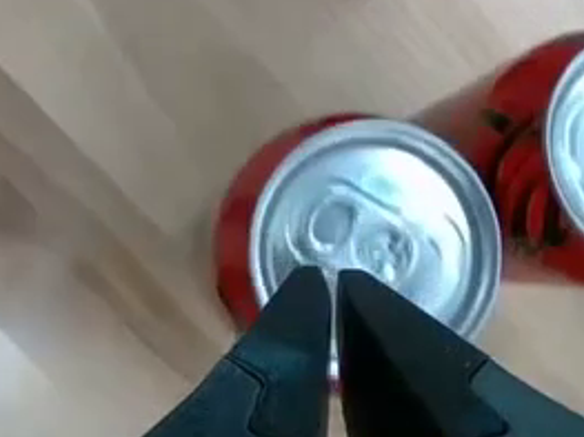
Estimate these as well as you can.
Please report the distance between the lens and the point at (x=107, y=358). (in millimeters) 300
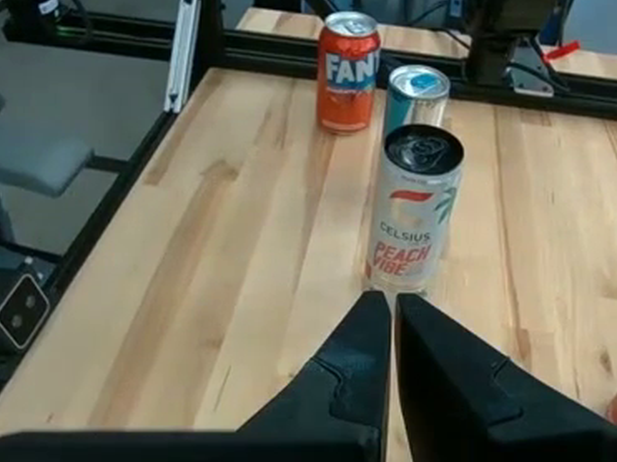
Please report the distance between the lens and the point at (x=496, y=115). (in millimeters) 662
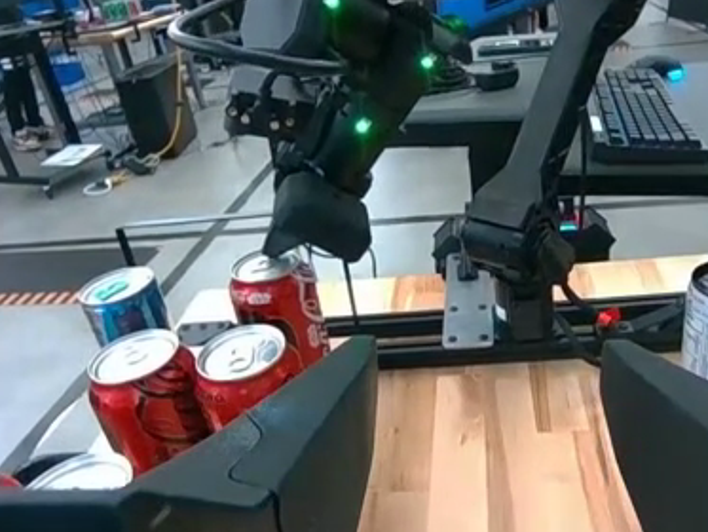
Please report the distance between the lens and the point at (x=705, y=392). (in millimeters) 77
